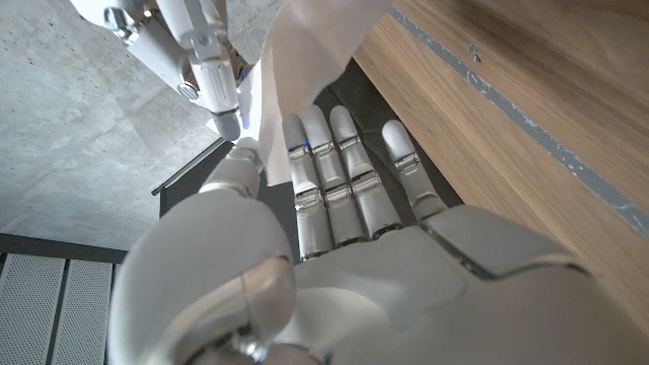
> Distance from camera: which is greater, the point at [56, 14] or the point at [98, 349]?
The point at [98, 349] is more distant.
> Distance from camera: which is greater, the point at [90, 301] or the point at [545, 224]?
The point at [90, 301] is more distant.
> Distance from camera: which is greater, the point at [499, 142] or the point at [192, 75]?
The point at [499, 142] is more distant.
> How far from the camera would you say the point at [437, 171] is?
I'd estimate 0.514 m.
